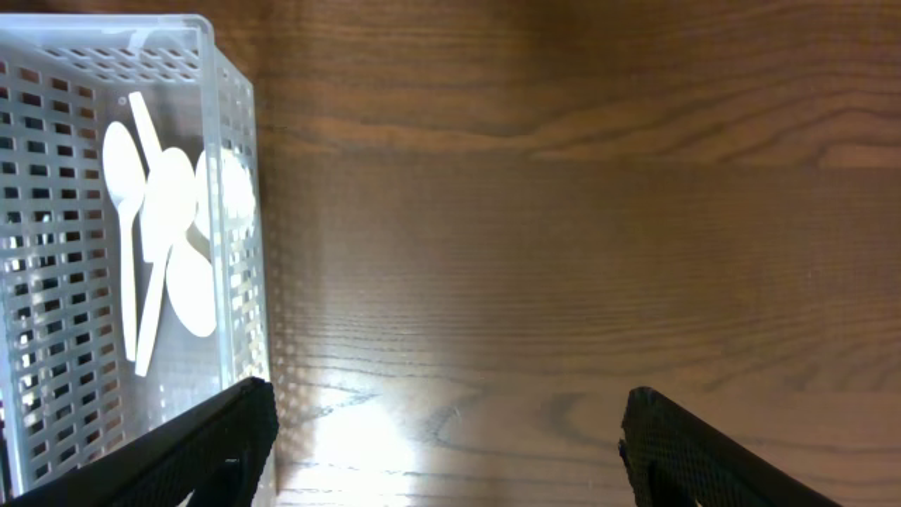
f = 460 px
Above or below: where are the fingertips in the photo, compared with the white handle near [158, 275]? below
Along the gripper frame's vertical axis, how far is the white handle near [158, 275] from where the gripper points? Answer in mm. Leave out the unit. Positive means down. 77
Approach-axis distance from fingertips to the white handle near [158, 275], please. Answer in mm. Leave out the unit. 211
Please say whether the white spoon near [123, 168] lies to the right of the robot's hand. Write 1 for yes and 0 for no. 0
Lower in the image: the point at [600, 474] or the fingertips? the point at [600, 474]
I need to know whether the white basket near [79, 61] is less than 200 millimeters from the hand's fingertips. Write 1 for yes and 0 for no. 0
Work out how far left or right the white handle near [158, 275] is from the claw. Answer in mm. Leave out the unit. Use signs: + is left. 205
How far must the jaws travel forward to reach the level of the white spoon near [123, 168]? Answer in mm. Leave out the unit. 230
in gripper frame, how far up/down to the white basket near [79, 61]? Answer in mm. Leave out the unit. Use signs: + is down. -62
